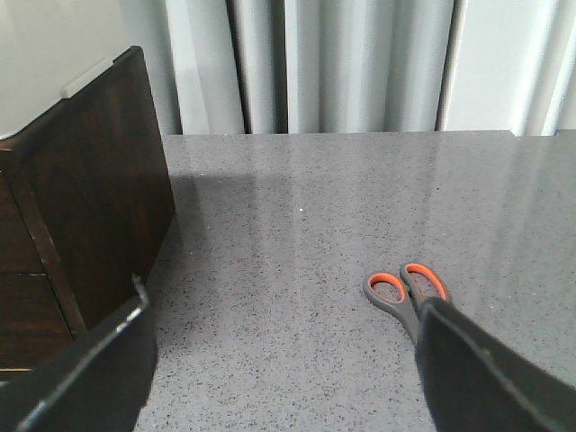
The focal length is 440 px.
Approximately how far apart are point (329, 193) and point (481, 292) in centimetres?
23.3

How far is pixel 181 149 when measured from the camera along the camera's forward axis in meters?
0.728

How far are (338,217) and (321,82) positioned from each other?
28.5cm

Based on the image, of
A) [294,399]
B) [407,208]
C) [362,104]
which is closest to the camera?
[294,399]

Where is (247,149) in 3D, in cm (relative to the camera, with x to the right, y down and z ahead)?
(-6.2, -9.1, 72.2)

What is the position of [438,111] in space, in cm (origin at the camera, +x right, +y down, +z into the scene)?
(26.2, -16.1, 76.0)

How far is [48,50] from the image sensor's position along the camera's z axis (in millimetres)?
293

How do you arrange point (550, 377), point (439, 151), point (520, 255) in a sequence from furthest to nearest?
point (439, 151), point (520, 255), point (550, 377)

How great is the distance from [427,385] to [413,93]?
0.702 metres

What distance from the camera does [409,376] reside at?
35.9cm

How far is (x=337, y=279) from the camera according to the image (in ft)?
1.501

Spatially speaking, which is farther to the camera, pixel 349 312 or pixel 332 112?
pixel 332 112

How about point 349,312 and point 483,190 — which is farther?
point 483,190

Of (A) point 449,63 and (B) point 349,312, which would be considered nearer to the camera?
(B) point 349,312

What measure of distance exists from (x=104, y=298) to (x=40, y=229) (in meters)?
0.102

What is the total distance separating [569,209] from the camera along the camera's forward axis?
1.795 feet

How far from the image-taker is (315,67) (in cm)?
71.0

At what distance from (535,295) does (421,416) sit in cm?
18.3

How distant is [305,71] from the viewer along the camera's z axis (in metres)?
0.704

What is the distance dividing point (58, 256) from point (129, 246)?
12.0 cm

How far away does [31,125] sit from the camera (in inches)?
10.79

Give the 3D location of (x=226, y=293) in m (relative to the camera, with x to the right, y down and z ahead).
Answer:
(-0.059, 0.089, 0.445)

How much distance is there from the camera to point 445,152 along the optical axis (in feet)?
2.250
